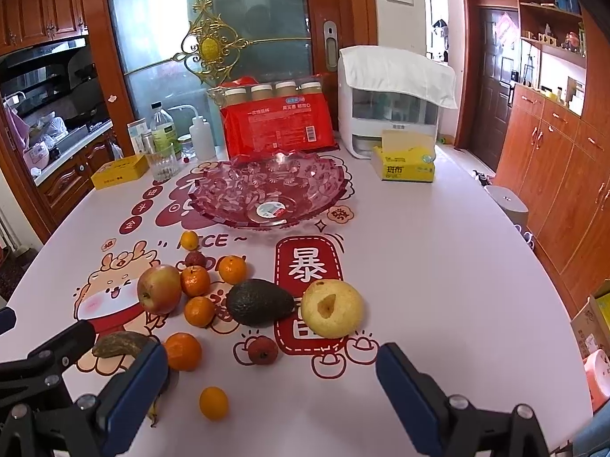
teleop here, will the dark avocado at (254, 302) fit between the pads at 10 cm open?
Answer:
Yes.
How wide is the little red fruit at (261, 350) from the gripper's point of view in cm?
Answer:
3.3 cm.
Along the viewing direction, how far away is the dark avocado at (254, 302) in cm?
Answer:
30.6 cm.
Which has more distance from the camera: the small orange at (183, 348) or the red package?
Answer:
The red package.
dist the dark avocado at (254, 302) to the little red fruit at (261, 350) in cm?
Answer:
5.6 cm.
